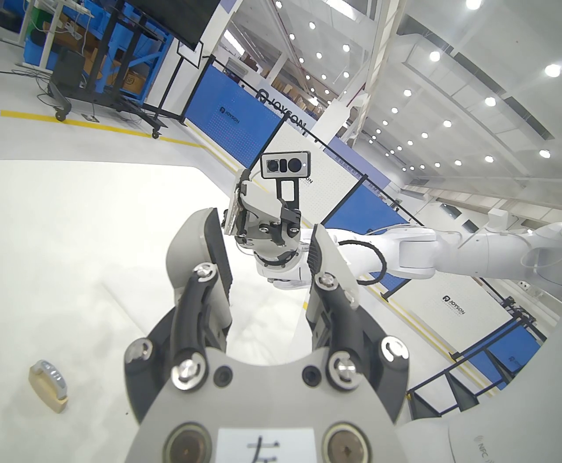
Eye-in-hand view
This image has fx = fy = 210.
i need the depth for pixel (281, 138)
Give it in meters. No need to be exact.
I'd estimate 3.1 m.
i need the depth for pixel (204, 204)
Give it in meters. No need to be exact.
I'd estimate 0.6 m.
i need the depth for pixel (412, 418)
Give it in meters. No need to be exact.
I'd estimate 1.5 m.
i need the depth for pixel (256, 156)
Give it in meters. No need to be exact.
I'd estimate 3.2 m.
